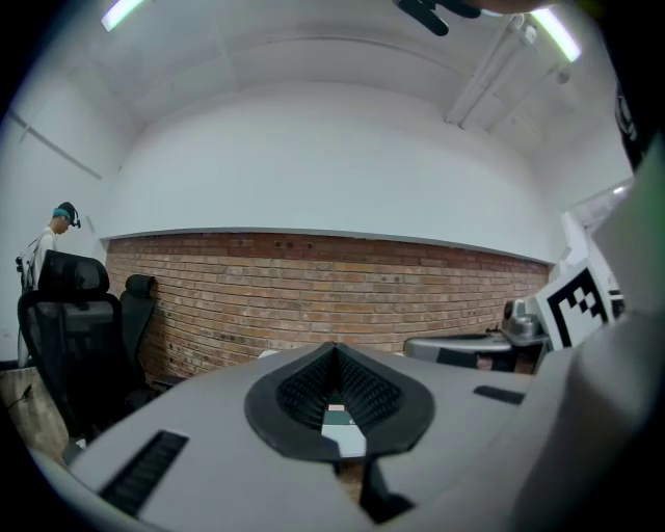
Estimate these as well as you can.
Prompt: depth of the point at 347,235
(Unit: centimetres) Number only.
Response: 83.9

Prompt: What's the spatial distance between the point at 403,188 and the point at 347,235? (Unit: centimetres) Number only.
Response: 46.4

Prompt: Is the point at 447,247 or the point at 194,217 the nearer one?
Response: point at 194,217

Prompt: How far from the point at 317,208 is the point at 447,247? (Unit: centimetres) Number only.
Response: 92.4

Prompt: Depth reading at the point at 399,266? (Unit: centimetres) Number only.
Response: 91.9

